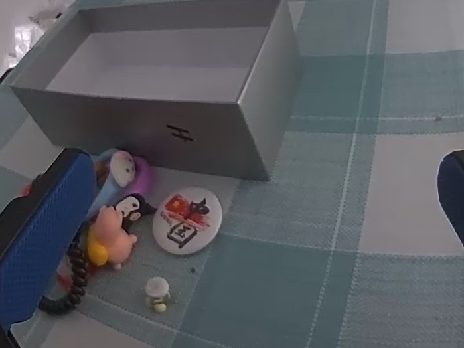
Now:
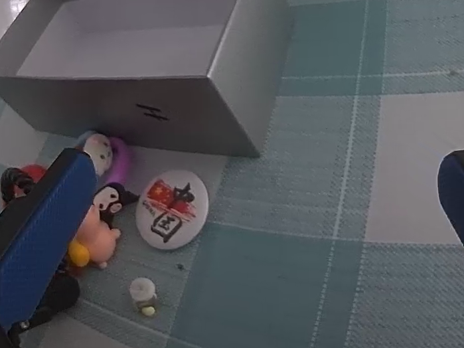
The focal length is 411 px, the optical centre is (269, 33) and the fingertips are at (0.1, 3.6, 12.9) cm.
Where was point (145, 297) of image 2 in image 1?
[160, 294]
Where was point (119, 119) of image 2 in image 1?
[144, 140]
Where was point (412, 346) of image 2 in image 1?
[399, 341]
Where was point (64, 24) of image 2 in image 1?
[91, 51]
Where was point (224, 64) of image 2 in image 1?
[250, 94]
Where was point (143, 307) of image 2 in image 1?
[155, 303]
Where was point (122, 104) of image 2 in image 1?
[151, 124]
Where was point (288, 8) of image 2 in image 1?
[299, 58]
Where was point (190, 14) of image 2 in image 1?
[215, 53]
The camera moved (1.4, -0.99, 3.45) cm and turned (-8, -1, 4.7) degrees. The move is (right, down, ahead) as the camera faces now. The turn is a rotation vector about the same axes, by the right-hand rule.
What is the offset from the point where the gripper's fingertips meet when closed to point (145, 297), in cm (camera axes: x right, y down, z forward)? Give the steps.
Match in image 1: (160, 294)
Lens distortion: significant, but it mostly cancels in the depth
Corrected for the turn = (160, 294) rotated by (8, 1, -4.7) degrees = (193, 226)
Parallax in y = 226 - 297 = -71 px
Pixels from centre = 226 - 33 = 193 px
Depth = (focal length * move down - pixels from centre * move ahead) / parallax = (411 * (-0.99) - 193 * 3.45) / (-71) = (-406.89 - 665.85) / (-71) = -1072.74 / (-71) = 15.1 cm
Right of the camera: about -5.6 cm
Down from the camera: about 11.9 cm
Offset = (right, down, depth) - fingertips = (-5.6, 11.9, 15.1) - (0.1, 3.6, 12.9) = (-5.7, 8.3, 2.2) cm
Is that point where the fingertips would close? no
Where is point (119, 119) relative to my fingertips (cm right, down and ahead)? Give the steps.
Match in image 1: (144, 140)
Lens distortion: too large to triangulate
Depth: about 19.8 cm
Right of the camera: about -7.7 cm
Down from the camera: about 4.4 cm
Offset = (right, down, depth) - fingertips = (-7.7, 4.4, 19.8) - (0.1, 3.6, 12.9) = (-7.8, 0.8, 6.9) cm
Is that point where the fingertips would close? no
